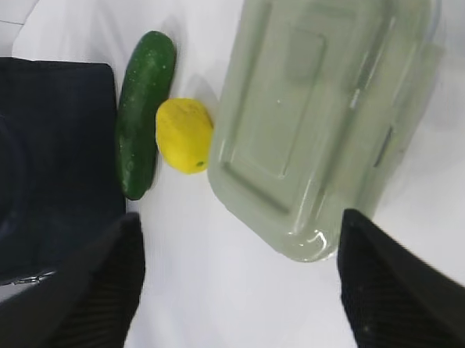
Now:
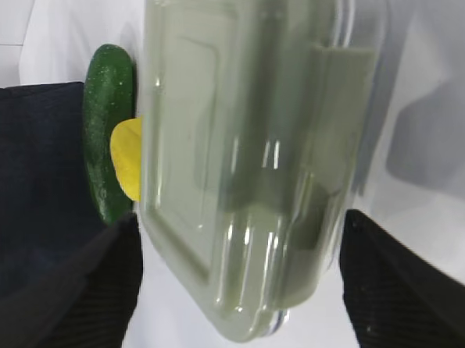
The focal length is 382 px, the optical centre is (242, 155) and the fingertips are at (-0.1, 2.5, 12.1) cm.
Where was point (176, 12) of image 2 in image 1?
[285, 7]
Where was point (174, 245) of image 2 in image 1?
[251, 192]
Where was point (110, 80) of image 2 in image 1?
[156, 63]
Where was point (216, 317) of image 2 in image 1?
[288, 245]
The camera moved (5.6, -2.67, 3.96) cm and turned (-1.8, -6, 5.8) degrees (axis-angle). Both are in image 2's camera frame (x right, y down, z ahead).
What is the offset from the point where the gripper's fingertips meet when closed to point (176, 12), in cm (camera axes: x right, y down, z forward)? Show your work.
Match in image 1: (285, 7)
Lens distortion: small
Without the rotation = (285, 7) rotated by (1.8, 6, -5.8) degrees = (311, -15)
Shift in x = 311 - 176 = 135 px
Pixels from centre = 311 - 242 = 69 px
Depth = (focal length * move right - pixels from centre * move ahead) / shift = (382 * 5.6 - 69 * 3.96) / 135 = (2139.2 - 273.24) / 135 = 1865.96 / 135 = 13.8 cm
Right of the camera = (x - centre x) * depth / focal length = (176 - 242) * 13.8 / 382 = -2.4 cm
Down from the camera = (y - centre y) * depth / focal length = (12 - 155) * 13.8 / 382 = -5.2 cm
Offset = (right, down, depth) - fingertips = (-2.4, -5.2, 13.8) - (-0.1, 2.5, 12.1) = (-2.3, -7.7, 1.7) cm
Is that point where the fingertips would close? no
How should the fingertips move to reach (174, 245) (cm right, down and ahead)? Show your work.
Match in image 1: (251, 192)
Lens distortion: small
Without the rotation = (251, 192) rotated by (1.8, 6, -5.8) degrees = (294, 177)
Shift in x = 294 - 174 = 120 px
Pixels from centre = 294 - 242 = 52 px
Depth = (focal length * move right - pixels from centre * move ahead) / shift = (382 * 5.6 - 52 * 3.96) / 120 = (2139.2 - 205.92) / 120 = 1933.28 / 120 = 16.1 cm
Right of the camera = (x - centre x) * depth / focal length = (174 - 242) * 16.1 / 382 = -2.9 cm
Down from the camera = (y - centre y) * depth / focal length = (245 - 155) * 16.1 / 382 = 3.8 cm
Offset = (right, down, depth) - fingertips = (-2.9, 3.8, 16.1) - (-0.1, 2.5, 12.1) = (-2.8, 1.3, 4.0) cm
Is that point where the fingertips would close? no
